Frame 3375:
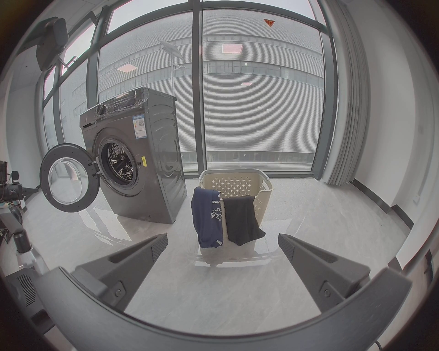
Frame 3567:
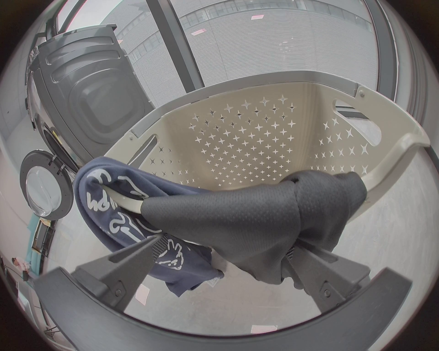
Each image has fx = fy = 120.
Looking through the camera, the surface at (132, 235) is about 3.1 inches away.
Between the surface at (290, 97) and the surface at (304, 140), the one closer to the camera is the surface at (290, 97).
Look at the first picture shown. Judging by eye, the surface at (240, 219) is 21.6 inches from the camera.
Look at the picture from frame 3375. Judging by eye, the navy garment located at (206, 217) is 20.3 inches from the camera.
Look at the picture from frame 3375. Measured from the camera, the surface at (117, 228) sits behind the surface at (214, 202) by 6.9 inches.
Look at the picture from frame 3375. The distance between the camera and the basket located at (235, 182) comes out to 30.6 inches.
